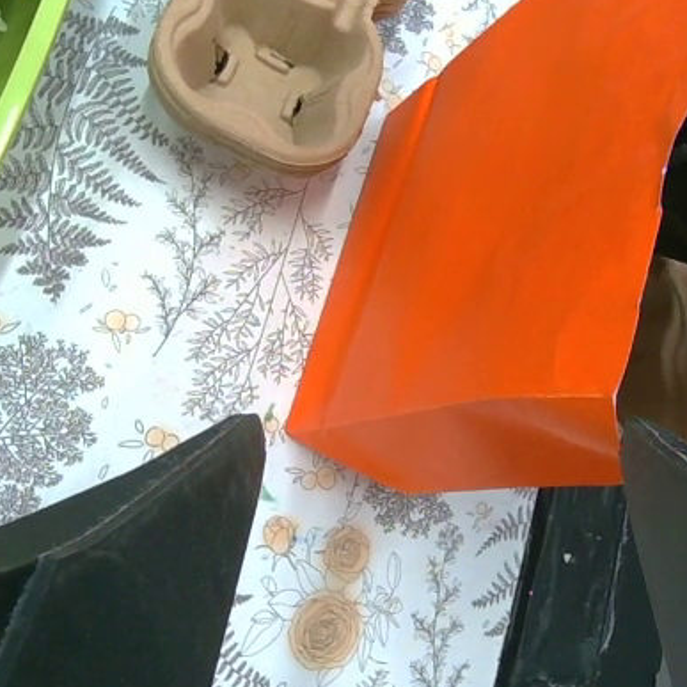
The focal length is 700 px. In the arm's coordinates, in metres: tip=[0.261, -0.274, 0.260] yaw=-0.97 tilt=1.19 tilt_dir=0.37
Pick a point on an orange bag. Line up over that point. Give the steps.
Orange bag: pixel (467, 206)
Where the gripper would land: (209, 486)
Gap right in the image ≈ 0.062 m
Gap up in the image ≈ 0.106 m
Image right, in the arm's axes = (cos(yaw), sin(yaw)) = (cos(-0.97), sin(-0.97)) = (0.565, -0.825)
Image up, in the arm's axes = (-sin(yaw), cos(yaw)) = (0.825, 0.565)
Move = gap right × image right + gap up × image up = 0.062 × (0.565, -0.825) + 0.106 × (0.825, 0.565) = (0.122, 0.009) m
Goal = tip + move = (0.261, -0.274) + (0.122, 0.009) = (0.383, -0.265) m
Length of the move = √(0.122² + 0.009²) = 0.122 m
Already lined up (within 0.02 m)? 0.122 ≥ 0.02, so no
